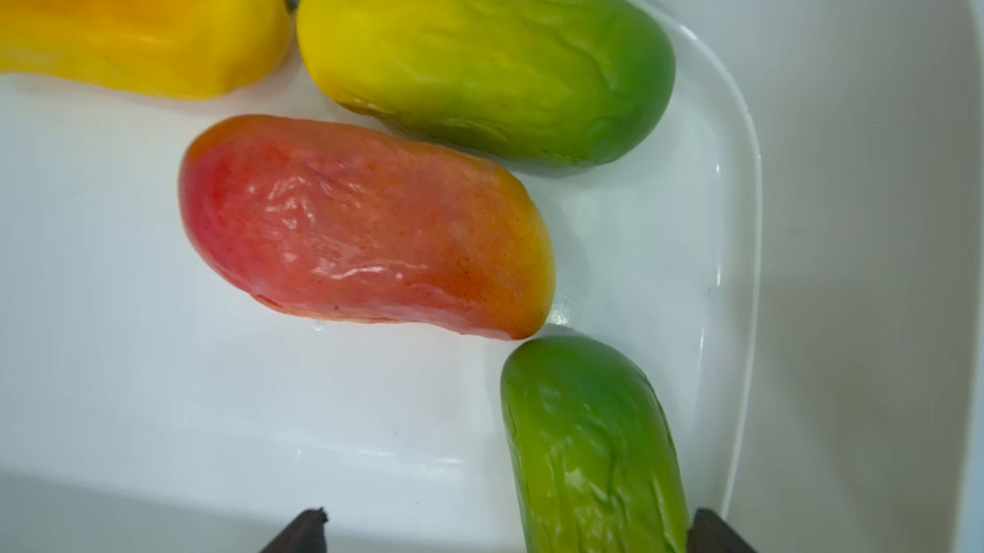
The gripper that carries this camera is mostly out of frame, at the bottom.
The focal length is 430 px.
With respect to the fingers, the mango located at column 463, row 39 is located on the left.
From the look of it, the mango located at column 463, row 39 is 5.1 in from the camera.
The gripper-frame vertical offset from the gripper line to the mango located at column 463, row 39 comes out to 3.7 in up.
